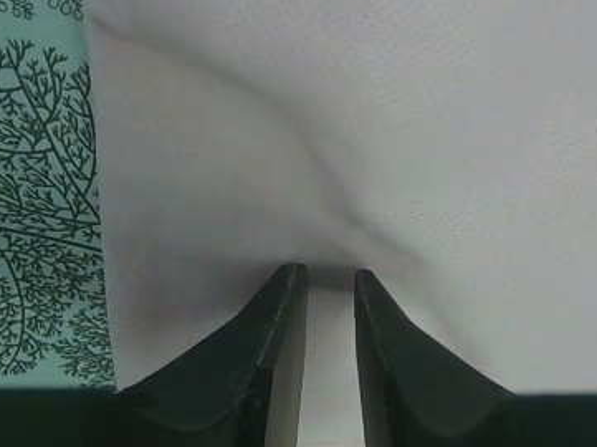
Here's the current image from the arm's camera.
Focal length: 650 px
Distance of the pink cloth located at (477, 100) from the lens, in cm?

about 13.6 cm

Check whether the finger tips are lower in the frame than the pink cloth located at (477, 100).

yes

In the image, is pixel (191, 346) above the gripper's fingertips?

no

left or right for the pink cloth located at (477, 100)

right

